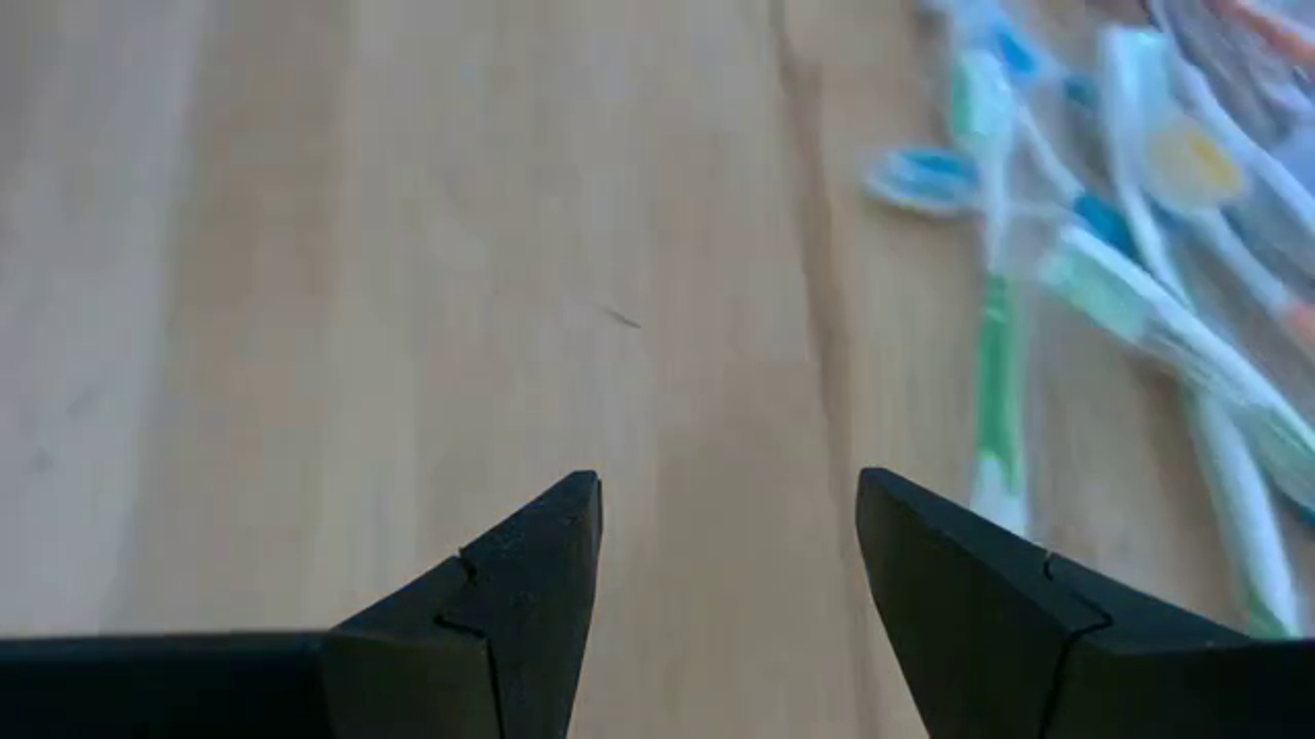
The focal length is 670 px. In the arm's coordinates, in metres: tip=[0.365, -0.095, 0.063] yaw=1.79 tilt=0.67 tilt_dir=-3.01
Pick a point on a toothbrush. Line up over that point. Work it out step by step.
Toothbrush: at (1244, 506)
Spot straight below the gripper: (682, 531)
Offset right in the picture ≈ 0.153 m
Offset up in the picture ≈ 0.008 m
Picture right, in the arm's axes = (cos(yaw), sin(yaw)) = (cos(1.79), sin(1.79)) = (-0.217, 0.976)
Picture up, in the arm's axes = (-sin(yaw), cos(yaw)) = (-0.976, -0.217)
Move = offset right × picture right + offset up × picture up = 0.153 × (-0.217, 0.976) + 0.008 × (-0.976, -0.217) = (-0.041, 0.148) m
New position = tip + move = (0.365, -0.095) + (-0.041, 0.148) = (0.324, 0.053) m
Length of the move = √((-0.041)² + 0.148²) = 0.154 m
Already lined up (within 0.02 m)? 0.154 ≥ 0.02, so no
